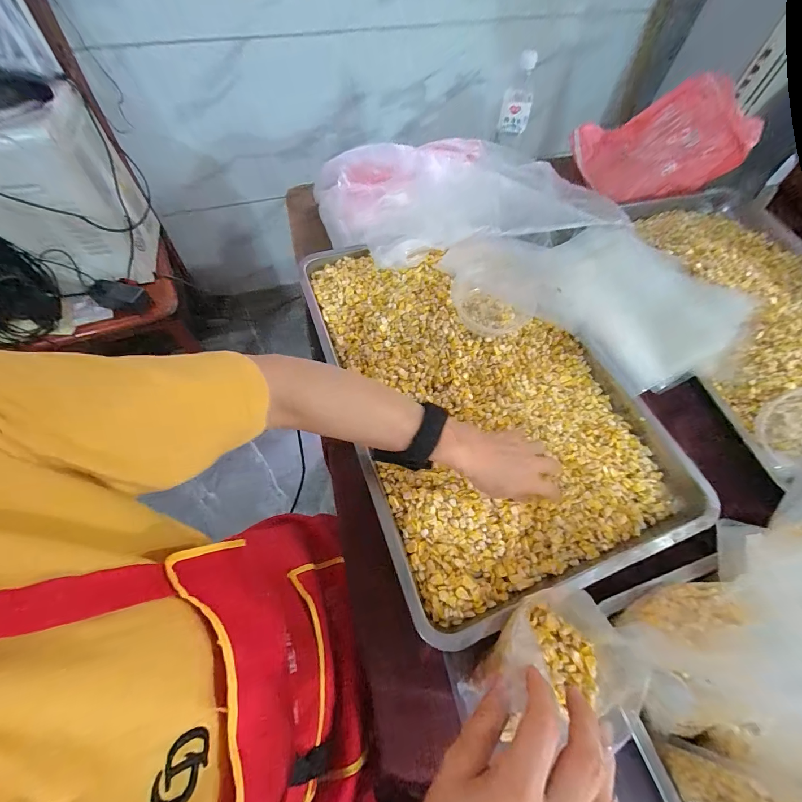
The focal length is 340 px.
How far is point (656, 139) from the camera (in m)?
0.631
